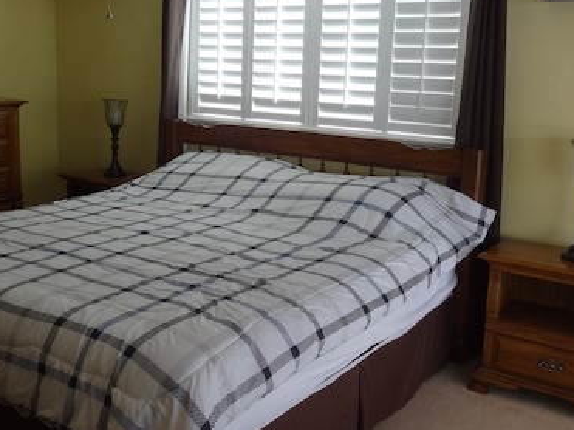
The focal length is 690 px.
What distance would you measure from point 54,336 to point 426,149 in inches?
86.3

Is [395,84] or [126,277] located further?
[395,84]

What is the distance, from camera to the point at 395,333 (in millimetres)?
2929

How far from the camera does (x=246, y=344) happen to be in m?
2.04

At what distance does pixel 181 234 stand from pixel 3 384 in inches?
45.5

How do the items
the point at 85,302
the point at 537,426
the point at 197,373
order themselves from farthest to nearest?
the point at 537,426
the point at 85,302
the point at 197,373

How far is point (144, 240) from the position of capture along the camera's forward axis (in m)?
3.00

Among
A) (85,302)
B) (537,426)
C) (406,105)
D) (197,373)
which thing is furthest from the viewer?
(406,105)

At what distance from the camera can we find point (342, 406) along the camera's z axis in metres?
2.61

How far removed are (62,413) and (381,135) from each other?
241 cm

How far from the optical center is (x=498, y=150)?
135 inches

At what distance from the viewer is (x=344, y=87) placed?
3.90m

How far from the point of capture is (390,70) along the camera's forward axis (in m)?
3.74

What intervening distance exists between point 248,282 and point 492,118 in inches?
64.0

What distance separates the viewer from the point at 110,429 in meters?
1.89

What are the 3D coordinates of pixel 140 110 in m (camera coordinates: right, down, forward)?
(-1.06, -0.75, 4.88)

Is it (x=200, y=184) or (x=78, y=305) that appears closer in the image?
(x=78, y=305)

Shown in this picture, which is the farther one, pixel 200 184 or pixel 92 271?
pixel 200 184

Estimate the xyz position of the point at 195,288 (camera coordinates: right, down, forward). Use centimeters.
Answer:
(-32, 25, 239)

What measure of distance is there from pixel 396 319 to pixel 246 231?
811 millimetres

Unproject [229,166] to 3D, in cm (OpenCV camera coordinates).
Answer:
(-33, -28, 395)

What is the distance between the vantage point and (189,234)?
314 cm

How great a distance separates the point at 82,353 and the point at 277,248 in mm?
1142
